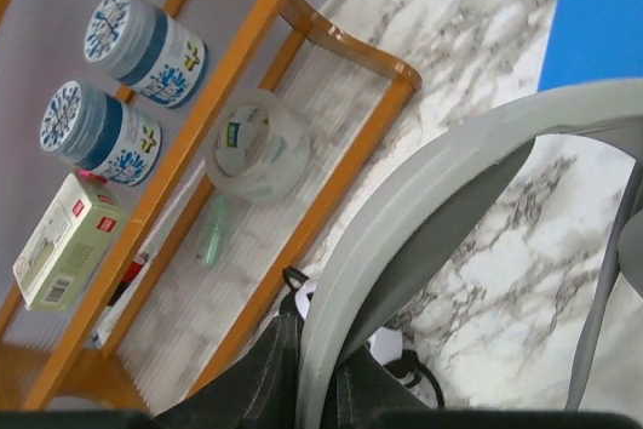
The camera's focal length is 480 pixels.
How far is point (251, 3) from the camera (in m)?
0.448
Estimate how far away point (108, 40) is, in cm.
34.4
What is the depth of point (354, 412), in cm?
7.6
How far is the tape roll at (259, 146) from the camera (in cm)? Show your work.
Actual size ~ 10.7 cm
Edges: (241, 197), (281, 98)
Apparent size = sqrt((281 - 241)**2 + (197 - 98)**2) = 107 px
Depth = focal length * actual size / apparent size = 480 * 10.7 / 107 = 48.0 cm
